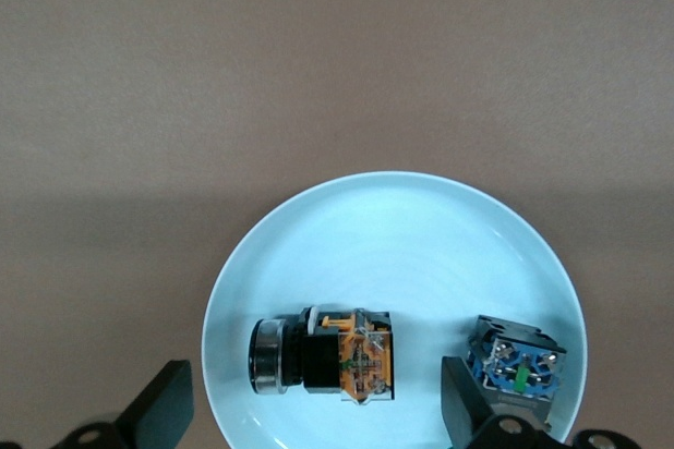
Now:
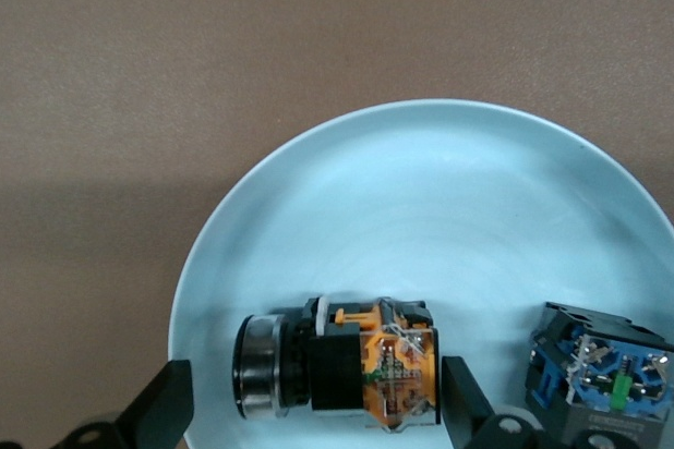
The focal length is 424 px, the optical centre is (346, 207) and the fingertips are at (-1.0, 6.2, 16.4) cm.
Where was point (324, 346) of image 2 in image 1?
[313, 342]
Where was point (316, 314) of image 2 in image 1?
[308, 319]
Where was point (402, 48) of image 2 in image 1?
[376, 128]
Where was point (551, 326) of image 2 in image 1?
[479, 332]
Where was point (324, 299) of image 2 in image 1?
[315, 308]
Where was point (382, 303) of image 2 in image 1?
[357, 312]
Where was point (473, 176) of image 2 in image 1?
[426, 222]
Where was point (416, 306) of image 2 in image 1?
[382, 315]
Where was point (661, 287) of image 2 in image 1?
[558, 304]
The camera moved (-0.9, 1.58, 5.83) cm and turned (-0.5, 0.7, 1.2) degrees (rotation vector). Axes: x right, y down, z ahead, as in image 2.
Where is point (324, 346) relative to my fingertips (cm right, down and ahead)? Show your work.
In image 1: (313, 342)
Lens distortion: small
With the camera's turn undone = (313, 342) rotated by (0.5, -0.7, -1.2) degrees = (311, 339)
Disparity in x = 311 - 324 = -13 px
Pixels from centre = 311 - 346 = -35 px
Depth = (focal length · move right - pixels from centre · move ahead) / disparity = (424 · (-0.9) - (-35) · 5.83) / (-13) = (-381.6 - (-204.05)) / (-13) = -177.55 / (-13) = 13.7 cm
Right of the camera = (x - centre x) · depth / focal length = (324 - 346) · 13.7 / 424 = -0.7 cm
Down from the camera = (y - centre y) · depth / focal length = (346 - 207) · 13.7 / 424 = 4.5 cm
Offset = (right, down, depth) - fingertips = (-0.7, 4.5, 13.7) - (-1.0, 6.2, 16.4) = (0.3, -1.7, -2.7) cm
If I closed now, would that point be between the fingertips? no
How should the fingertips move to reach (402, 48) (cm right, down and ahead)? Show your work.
In image 1: (376, 128)
Lens distortion: small
With the camera's turn undone = (376, 128) rotated by (0.5, -0.7, -1.2) degrees = (369, 124)
Disparity in y = 124 - 48 = 76 px
Pixels from centre = 124 - 207 = -83 px
Depth = (focal length · move down - pixels from centre · move ahead) / disparity = (424 · 1.58 - (-83) · 5.83) / 76 = (669.92 - (-483.89)) / 76 = 1153.81 / 76 = 15.2 cm
Right of the camera = (x - centre x) · depth / focal length = (402 - 346) · 15.2 / 424 = 2.0 cm
Down from the camera = (y - centre y) · depth / focal length = (48 - 207) · 15.2 / 424 = -5.7 cm
Offset = (right, down, depth) - fingertips = (2.0, -5.7, 15.2) - (-1.0, 6.2, 16.4) = (3.0, -11.9, -1.2) cm
If I closed now, would that point be between the fingertips? no
